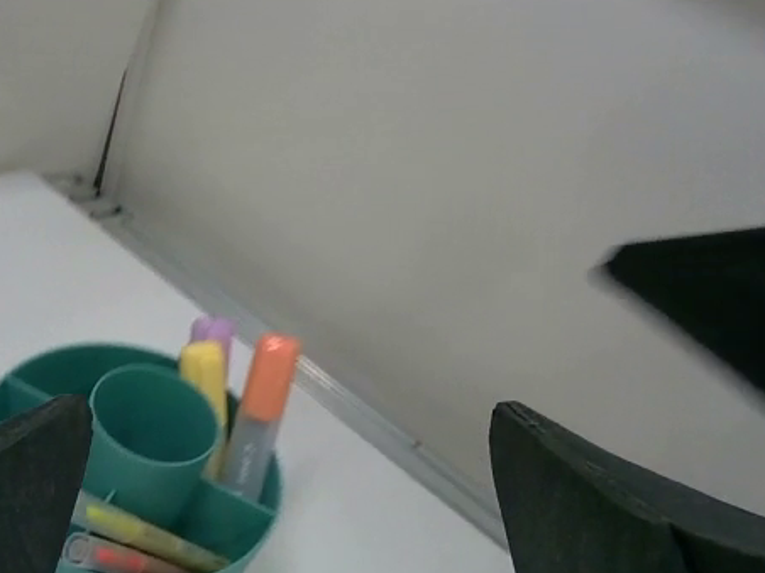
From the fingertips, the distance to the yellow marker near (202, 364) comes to 19 centimetres.
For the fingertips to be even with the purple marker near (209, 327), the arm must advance 15 centimetres.
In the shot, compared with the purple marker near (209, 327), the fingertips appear lower.
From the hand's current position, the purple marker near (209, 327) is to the left.
